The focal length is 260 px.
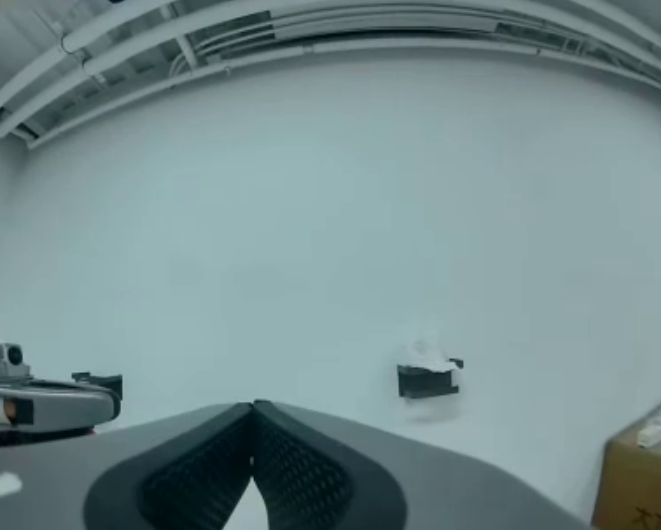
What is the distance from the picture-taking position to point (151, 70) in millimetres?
1227

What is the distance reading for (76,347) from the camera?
77.6 cm

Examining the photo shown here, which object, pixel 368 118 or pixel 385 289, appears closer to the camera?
pixel 385 289

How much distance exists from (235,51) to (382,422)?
5.911 feet

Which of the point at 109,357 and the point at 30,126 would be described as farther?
the point at 30,126

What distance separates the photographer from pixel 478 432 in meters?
0.751

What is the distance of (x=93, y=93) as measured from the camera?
1185mm

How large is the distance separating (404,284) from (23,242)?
2.069m

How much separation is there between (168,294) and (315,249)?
0.574 metres

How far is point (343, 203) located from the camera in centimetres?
96.7

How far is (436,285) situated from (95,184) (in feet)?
5.390

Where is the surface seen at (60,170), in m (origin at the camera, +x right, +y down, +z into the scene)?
(-1.623, -0.644, 1.055)

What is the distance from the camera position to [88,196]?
0.989 m

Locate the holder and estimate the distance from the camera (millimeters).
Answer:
[427, 383], 783 millimeters

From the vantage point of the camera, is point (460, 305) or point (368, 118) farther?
point (368, 118)

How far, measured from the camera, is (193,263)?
2.924ft

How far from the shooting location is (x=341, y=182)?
99.3cm

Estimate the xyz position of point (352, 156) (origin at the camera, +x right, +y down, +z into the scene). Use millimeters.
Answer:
(96, -423, 1029)
